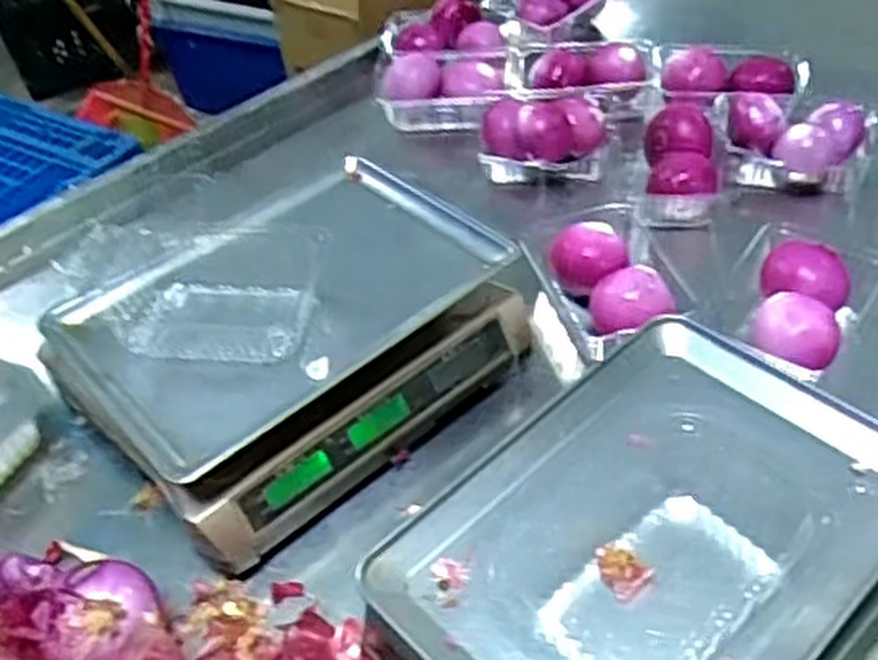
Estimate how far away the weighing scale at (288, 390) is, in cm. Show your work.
Opposite edges: (171, 507), (515, 242)
Physical size ≈ 37.6 cm
Size in the image = √((515 − 171)² + (507 − 242)²) = 434 px
Focal length ≈ 910 px
Depth = focal length × physical size / size in the image = 910 × 37.6 / 434 = 78.8 cm
